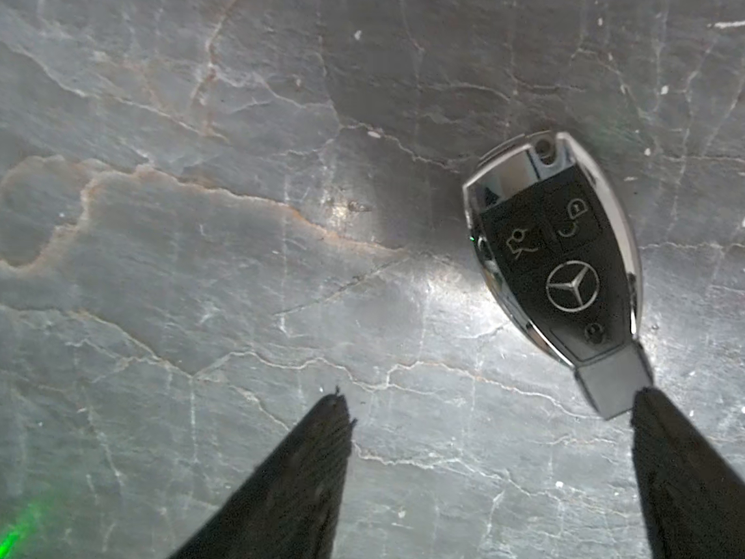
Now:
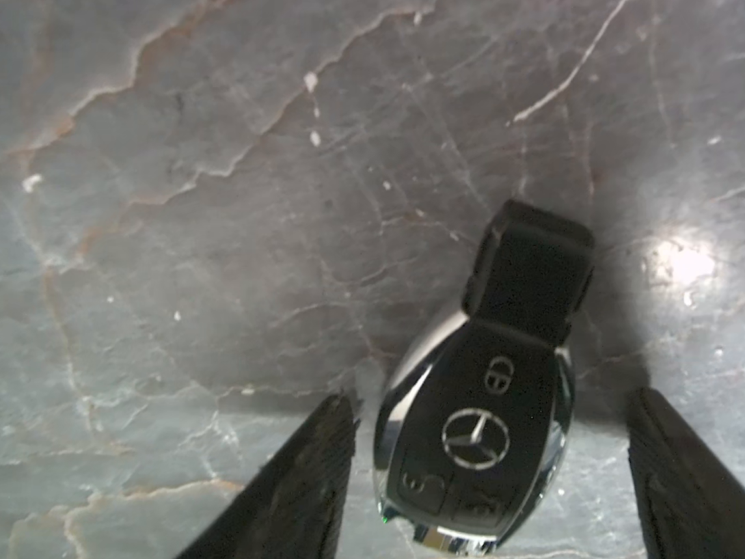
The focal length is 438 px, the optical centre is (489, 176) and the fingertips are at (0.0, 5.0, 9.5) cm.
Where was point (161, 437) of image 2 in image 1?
[260, 139]
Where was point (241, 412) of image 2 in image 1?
[355, 150]
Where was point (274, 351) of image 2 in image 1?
[422, 109]
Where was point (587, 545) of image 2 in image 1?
[563, 396]
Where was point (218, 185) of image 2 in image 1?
out of view
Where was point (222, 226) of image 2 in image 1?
out of view
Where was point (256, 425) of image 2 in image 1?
[358, 169]
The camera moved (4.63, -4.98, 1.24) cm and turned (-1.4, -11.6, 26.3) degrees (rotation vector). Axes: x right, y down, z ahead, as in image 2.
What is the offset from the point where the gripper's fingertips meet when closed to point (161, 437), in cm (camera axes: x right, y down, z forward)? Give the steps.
Match in image 1: (260, 139)
Lens distortion: small, but non-square pixels can throw off triangulation
Estimated depth ≈ 10.6 cm
Right of the camera ≈ -8.0 cm
Down from the camera ≈ 6.0 cm
Offset = (right, down, depth) - fingertips = (-8.0, 6.0, 10.6) - (0.0, 5.0, 9.5) = (-8.0, 1.0, 1.1) cm
Between the fingers? no
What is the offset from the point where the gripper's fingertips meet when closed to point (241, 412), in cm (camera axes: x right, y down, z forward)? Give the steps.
Match in image 1: (355, 150)
Lens distortion: small
Corrected for the turn = (355, 150) rotated by (1.4, 11.6, -26.3) degrees = (444, 181)
Parallax in y = 181 - 412 = -231 px
Pixels from centre = 181 - 176 = 5 px
Depth = (focal length · move down - pixels from centre · move ahead) / parallax = (438 · (-4.98) - 5 · 1.24) / (-231) = (-2181.24 - 6.2) / (-231) = -2187.44 / (-231) = 9.5 cm
Right of the camera ≈ -5.4 cm
Down from the camera ≈ 4.8 cm
Offset = (right, down, depth) - fingertips = (-5.4, 4.8, 9.5) - (0.0, 5.0, 9.5) = (-5.4, -0.2, 0.0) cm
Between the fingers? no
